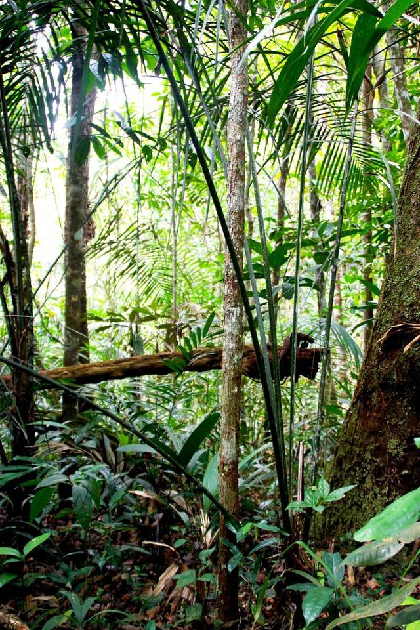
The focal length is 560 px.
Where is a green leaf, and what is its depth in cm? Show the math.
Location: (358, 56)
Edge pixels: (348, 110), (366, 13)
Size in the image = √((366 − 348)² + (110 − 13)²) = 99 px
True size ≈ 37.8 cm
Distance from the camera = focal length × true size ÷ size in the image = 560 × 37.8 ÷ 99 = 213.8 cm
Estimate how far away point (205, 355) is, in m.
4.757
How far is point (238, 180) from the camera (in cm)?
324.3
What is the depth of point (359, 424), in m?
3.758
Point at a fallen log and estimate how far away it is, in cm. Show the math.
Location: (191, 366)
Edge pixels: (41, 374), (321, 354)
Size in the image = √((321 − 41)² + (374 − 354)²) = 281 px
True size ≈ 244.4 cm
Distance from the camera = focal length × true size ÷ size in the image = 560 × 244.4 ÷ 281 = 487.1 cm
